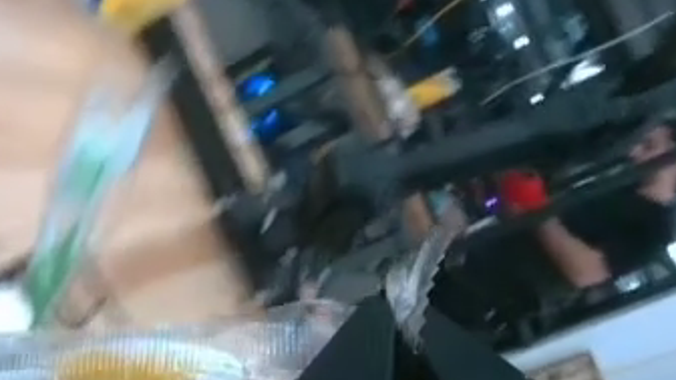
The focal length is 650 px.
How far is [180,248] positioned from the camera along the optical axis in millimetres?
601

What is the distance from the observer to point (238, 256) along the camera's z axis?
0.702 meters

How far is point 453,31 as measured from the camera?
4.632 meters

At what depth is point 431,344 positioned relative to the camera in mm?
85

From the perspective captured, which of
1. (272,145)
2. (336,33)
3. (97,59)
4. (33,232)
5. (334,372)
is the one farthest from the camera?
(272,145)

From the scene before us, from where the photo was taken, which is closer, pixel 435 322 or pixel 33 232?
pixel 435 322

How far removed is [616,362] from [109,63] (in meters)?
4.824

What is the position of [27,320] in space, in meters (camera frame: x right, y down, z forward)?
(-0.129, 0.054, 0.267)

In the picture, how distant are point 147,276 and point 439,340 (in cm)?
48.2

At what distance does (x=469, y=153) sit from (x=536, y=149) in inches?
2.60

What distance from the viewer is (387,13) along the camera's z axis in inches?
183.44

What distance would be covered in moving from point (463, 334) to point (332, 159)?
0.585 metres

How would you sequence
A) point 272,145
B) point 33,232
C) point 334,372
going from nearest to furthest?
point 334,372, point 33,232, point 272,145

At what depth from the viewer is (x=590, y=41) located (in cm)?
449.0

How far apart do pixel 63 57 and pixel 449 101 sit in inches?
95.36

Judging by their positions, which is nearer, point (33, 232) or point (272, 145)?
point (33, 232)

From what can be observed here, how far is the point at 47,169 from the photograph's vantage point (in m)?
0.480

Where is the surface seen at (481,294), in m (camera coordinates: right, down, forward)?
(0.454, 0.331, 2.051)

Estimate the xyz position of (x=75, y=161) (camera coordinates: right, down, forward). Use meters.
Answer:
(-0.100, -0.011, 0.249)

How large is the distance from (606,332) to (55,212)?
5043mm

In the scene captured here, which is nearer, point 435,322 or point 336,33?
point 435,322

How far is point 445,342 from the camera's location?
85 millimetres

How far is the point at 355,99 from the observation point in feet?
6.352
